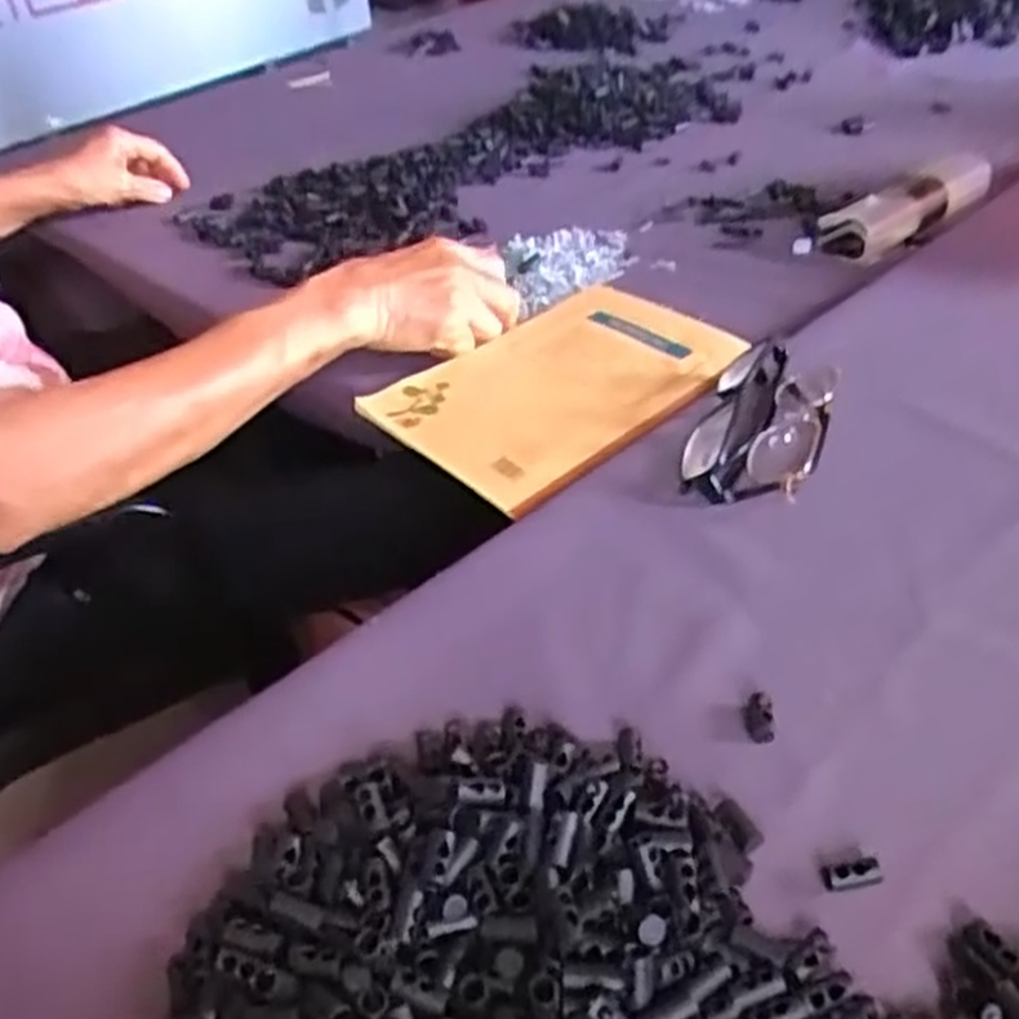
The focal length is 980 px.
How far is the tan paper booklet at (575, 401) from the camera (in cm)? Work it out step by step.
Endpoints: (354, 406), (749, 344)
Real size ≈ 24.1 cm
Apparent size = √((749 - 354)² + (406 - 344)²) = 400 px
Depth = focal length × real size / apparent size = 980 × 24.1 / 400 = 59.0 cm
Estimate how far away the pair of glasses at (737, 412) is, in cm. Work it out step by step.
Endpoints: (775, 341), (699, 491)
Real size ≈ 9.1 cm
Apparent size = √((775 - 699)² + (491 - 341)²) = 168 px
Depth = focal length × real size / apparent size = 980 × 9.1 / 168 = 53.1 cm
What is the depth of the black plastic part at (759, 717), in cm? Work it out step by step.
Endpoints: (755, 691), (761, 743)
Real size ≈ 2.0 cm
Apparent size = √((761 - 755)² + (743 - 691)²) = 52 px
Depth = focal length × real size / apparent size = 980 × 2.0 / 52 = 37.7 cm
